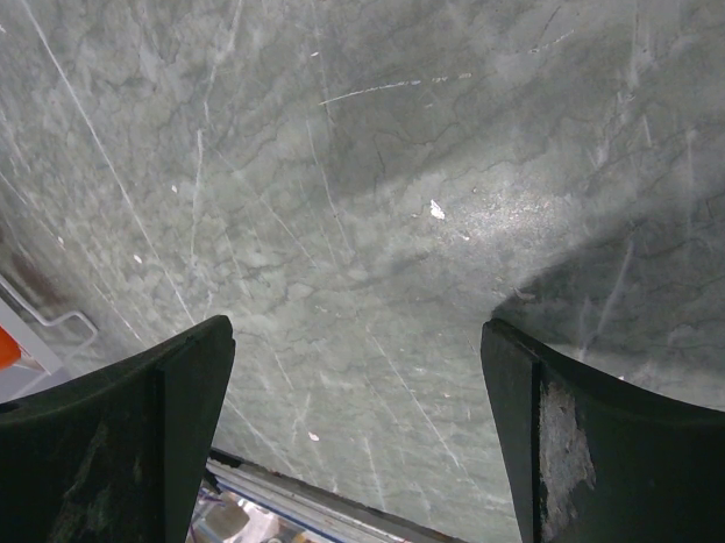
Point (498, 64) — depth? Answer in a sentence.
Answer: I'd estimate 101 mm.
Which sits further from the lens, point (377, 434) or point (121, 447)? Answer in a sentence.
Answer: Point (377, 434), it's more distant.
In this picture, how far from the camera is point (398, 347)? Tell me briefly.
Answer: 188 mm or so.
